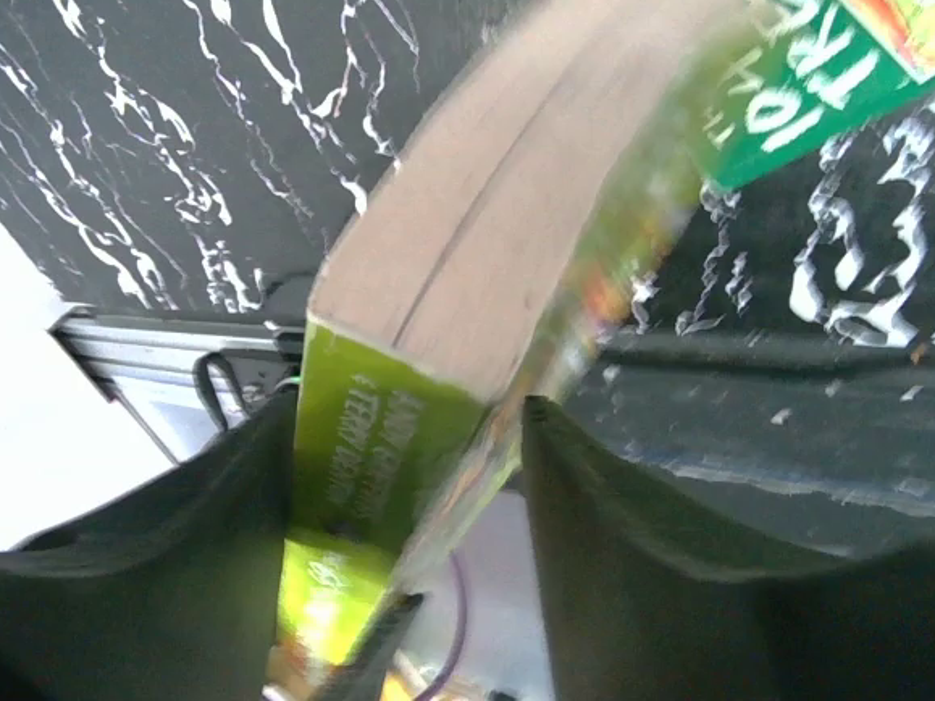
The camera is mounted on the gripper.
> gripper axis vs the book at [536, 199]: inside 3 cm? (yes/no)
No.
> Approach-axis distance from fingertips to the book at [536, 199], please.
The approach depth from the fingertips to the book at [536, 199] is about 10 mm.
